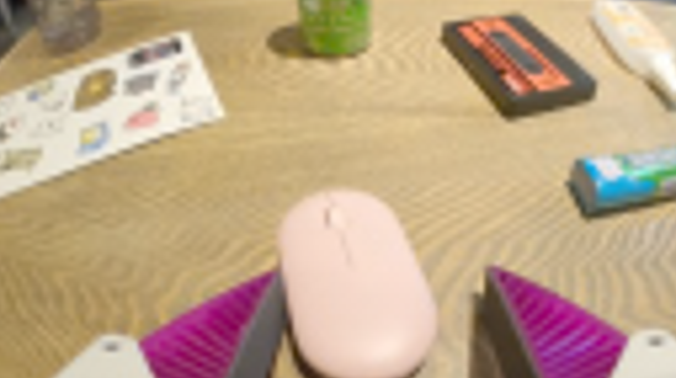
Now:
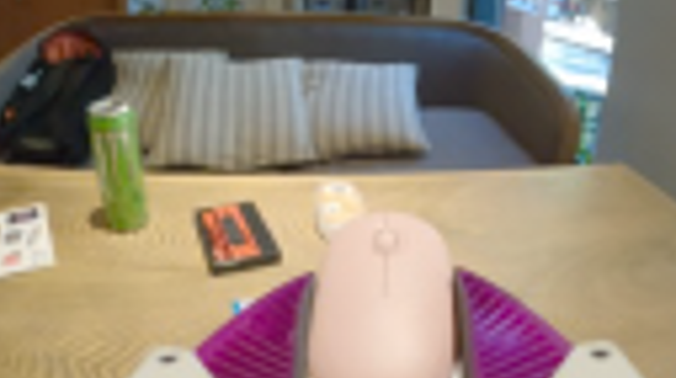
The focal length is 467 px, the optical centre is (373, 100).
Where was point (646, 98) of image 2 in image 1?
out of view
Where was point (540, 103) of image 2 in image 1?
out of view
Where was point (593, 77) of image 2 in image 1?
out of view
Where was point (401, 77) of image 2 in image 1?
out of view
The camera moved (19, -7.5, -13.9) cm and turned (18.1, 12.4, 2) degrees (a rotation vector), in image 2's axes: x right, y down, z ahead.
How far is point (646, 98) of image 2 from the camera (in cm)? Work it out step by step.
Match in image 1: out of view, so can't triangulate
Depth ~ 116.7 cm
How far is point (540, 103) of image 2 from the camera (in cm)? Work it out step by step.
Match in image 1: out of view, so can't triangulate
Depth ~ 128.1 cm
